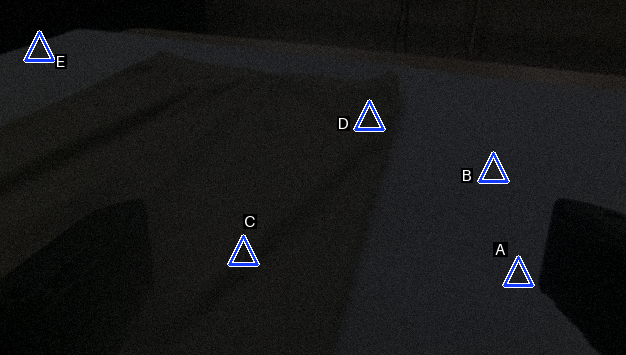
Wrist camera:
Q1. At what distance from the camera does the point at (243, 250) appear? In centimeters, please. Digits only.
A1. 20.9

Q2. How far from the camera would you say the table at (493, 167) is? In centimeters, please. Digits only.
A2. 26.4

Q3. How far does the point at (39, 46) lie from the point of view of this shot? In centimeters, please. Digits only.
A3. 54.1

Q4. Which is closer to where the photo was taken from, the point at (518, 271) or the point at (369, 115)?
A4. point at (518, 271)

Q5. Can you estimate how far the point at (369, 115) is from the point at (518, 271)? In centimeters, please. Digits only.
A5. 17.2

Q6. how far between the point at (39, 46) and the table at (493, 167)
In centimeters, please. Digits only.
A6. 57.4

